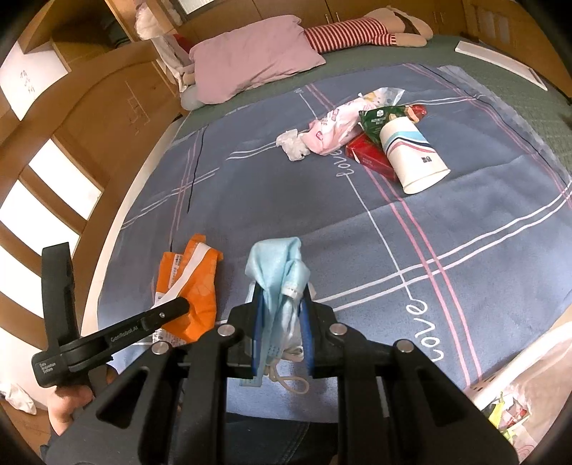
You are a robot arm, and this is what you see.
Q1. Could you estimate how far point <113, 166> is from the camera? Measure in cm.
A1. 46.4

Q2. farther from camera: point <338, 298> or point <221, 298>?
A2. point <221, 298>

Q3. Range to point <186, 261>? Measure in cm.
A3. 23.4

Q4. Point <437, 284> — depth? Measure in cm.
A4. 17.2

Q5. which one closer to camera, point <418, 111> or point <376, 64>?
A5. point <418, 111>

